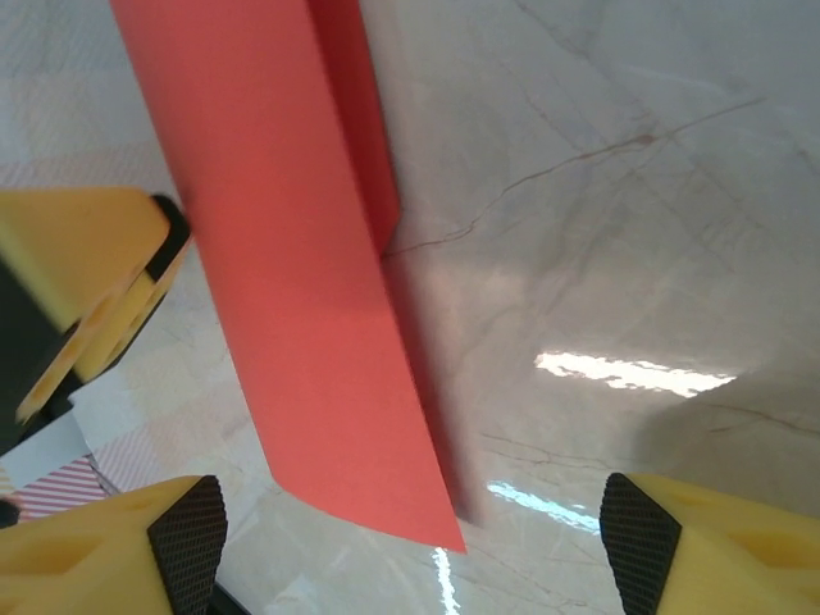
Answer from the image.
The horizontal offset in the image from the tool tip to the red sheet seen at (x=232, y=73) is 42 millimetres left.
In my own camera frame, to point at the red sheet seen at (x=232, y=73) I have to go up.
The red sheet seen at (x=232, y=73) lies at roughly 118 millimetres from the camera.
